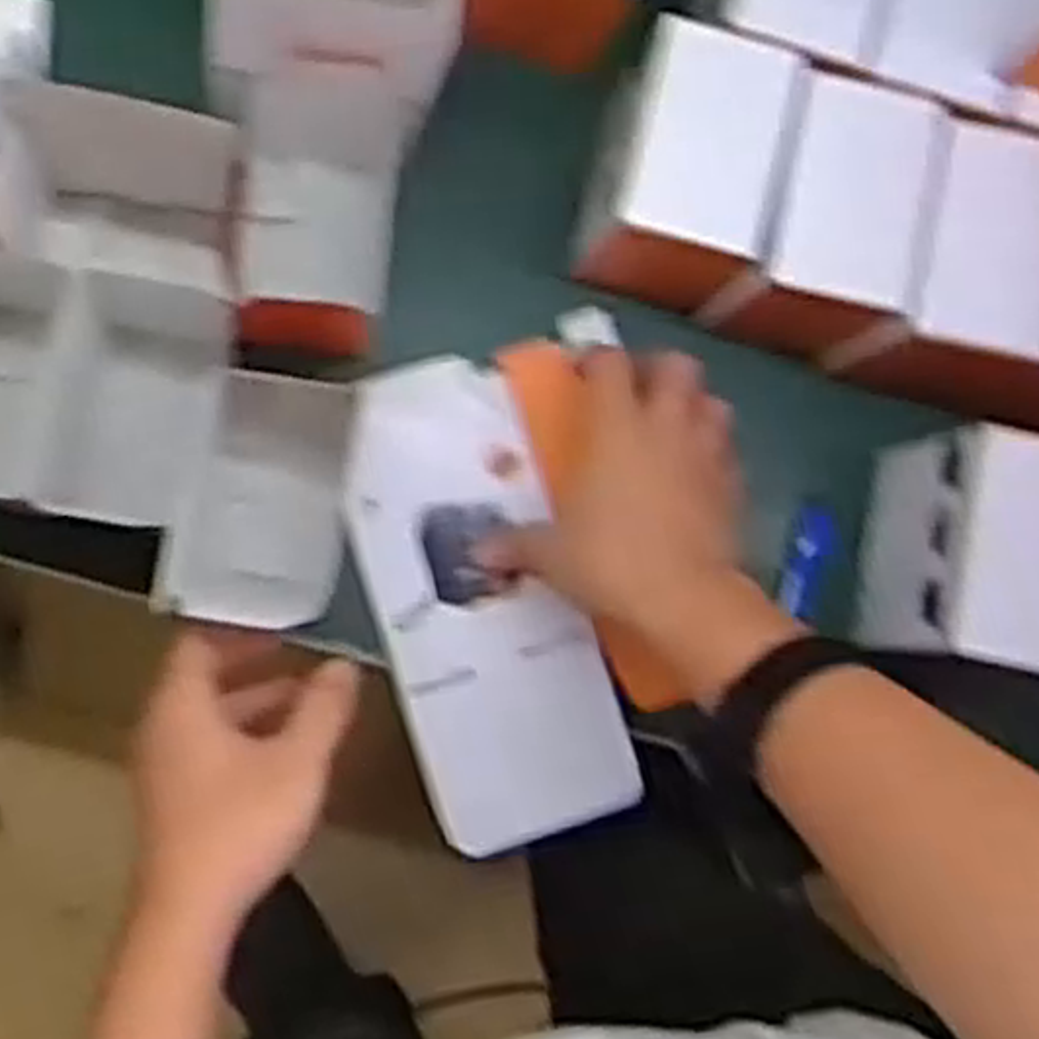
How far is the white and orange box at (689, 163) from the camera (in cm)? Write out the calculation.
Edges: (730, 32), (650, 304)
Real span ≈ 13.3 cm
Apparent span = √((730 − 650)² + (304 − 32)²) = 284 px
Focal length ≈ 1560 px
Distance = focal length × real span / apparent span = 1560 × 13.3 / 284 = 73.1 cm
